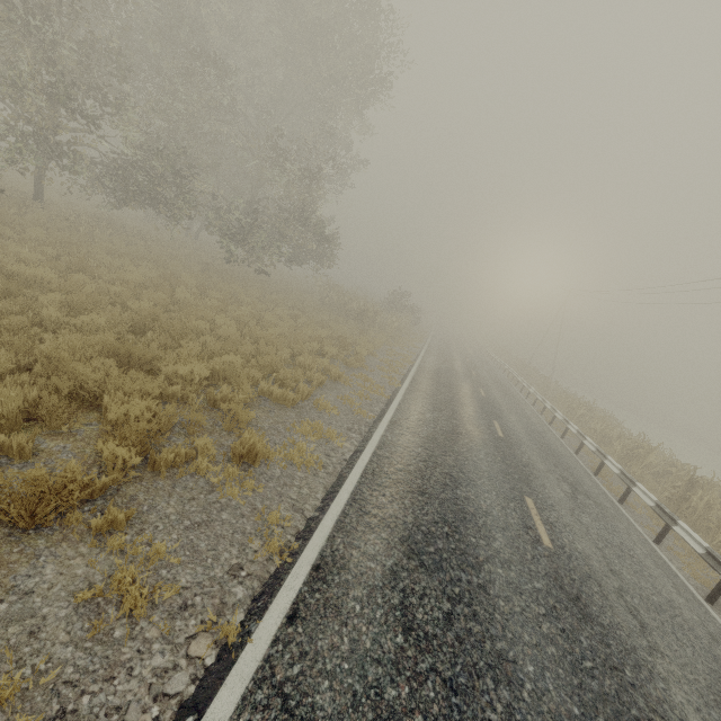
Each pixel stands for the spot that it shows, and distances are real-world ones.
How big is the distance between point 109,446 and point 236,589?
2311 millimetres

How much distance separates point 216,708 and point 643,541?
1035 cm

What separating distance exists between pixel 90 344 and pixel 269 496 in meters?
4.47

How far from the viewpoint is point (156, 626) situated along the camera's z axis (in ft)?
10.0

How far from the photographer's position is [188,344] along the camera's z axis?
8.27 m

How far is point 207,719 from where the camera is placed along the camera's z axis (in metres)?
2.52

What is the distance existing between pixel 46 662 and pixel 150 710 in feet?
2.68

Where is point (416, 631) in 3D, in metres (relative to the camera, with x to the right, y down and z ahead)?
(0.58, 2.83, 3.77)

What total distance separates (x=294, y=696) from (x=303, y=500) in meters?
2.58

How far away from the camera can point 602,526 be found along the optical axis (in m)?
8.46

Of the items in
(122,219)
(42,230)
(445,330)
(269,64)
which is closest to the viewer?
(42,230)

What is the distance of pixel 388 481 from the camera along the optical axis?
6473 mm

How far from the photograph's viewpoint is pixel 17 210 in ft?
45.3

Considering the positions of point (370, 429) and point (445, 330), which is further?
point (445, 330)

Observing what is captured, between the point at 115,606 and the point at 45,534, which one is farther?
the point at 45,534

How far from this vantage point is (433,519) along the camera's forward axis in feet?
19.1

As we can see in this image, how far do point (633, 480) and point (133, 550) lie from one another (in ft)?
42.4

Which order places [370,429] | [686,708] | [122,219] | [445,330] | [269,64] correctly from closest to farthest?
1. [686,708]
2. [370,429]
3. [269,64]
4. [122,219]
5. [445,330]

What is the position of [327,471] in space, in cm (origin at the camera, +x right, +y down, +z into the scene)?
(-58, 194, 632)

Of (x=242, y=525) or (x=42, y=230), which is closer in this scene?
(x=242, y=525)

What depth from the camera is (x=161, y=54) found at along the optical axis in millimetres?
17500

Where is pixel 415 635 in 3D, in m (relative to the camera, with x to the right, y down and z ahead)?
(0.56, 2.84, 3.71)

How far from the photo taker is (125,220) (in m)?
24.6
